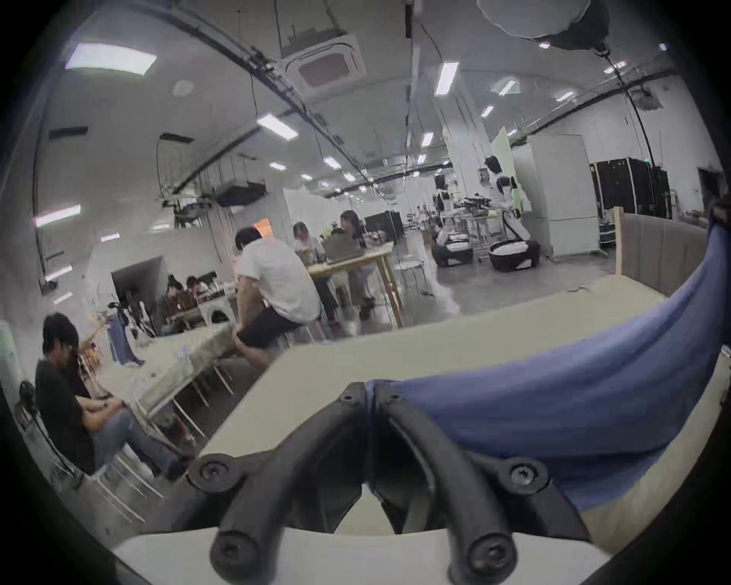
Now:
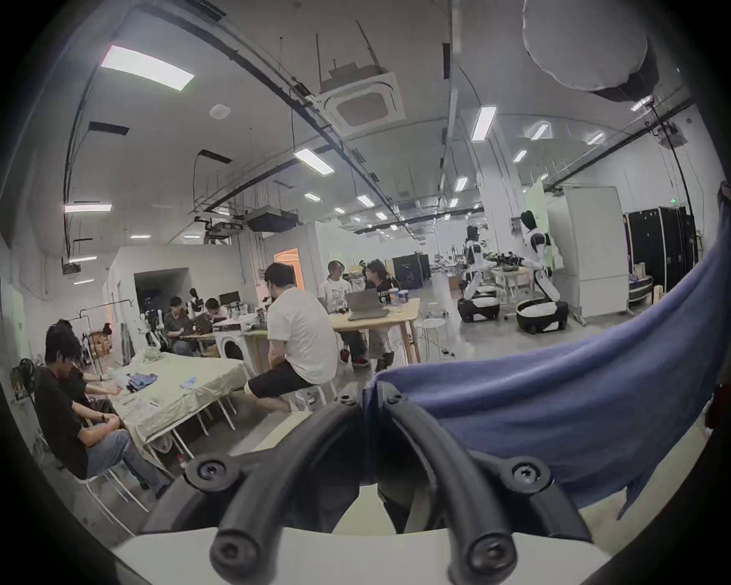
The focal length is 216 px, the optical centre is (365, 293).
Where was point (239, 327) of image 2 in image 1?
[222, 293]
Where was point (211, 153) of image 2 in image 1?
[172, 135]
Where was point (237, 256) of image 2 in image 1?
[209, 235]
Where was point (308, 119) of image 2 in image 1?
[270, 84]
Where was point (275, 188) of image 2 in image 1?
[240, 161]
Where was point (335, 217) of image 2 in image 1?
[303, 185]
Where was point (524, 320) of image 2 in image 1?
[496, 258]
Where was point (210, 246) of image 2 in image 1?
[181, 231]
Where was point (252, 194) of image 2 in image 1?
[216, 169]
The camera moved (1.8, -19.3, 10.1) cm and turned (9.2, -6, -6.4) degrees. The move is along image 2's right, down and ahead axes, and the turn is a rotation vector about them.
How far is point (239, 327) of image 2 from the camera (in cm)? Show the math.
In image 1: (222, 293)
Lens distortion: too large to triangulate
Depth ≈ 206.1 cm
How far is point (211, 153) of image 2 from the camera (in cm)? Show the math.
In image 1: (172, 135)
Lens distortion: too large to triangulate
Depth ≈ 405.6 cm
